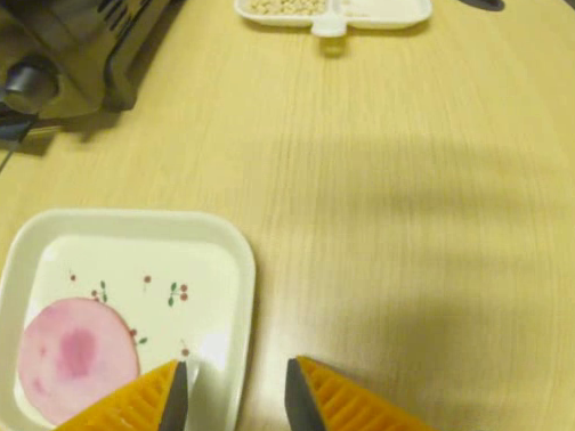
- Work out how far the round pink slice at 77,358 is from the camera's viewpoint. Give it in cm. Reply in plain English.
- 14.6 centimetres from the camera.
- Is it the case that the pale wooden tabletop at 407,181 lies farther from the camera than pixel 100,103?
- no
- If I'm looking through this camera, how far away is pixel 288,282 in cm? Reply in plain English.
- I'd estimate 15.7 centimetres.
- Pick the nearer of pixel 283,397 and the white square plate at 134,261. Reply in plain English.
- Pixel 283,397 is closer.
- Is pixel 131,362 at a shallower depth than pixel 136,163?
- yes
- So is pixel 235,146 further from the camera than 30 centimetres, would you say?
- no
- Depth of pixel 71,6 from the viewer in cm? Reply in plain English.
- The camera is 15.0 centimetres from pixel 71,6.
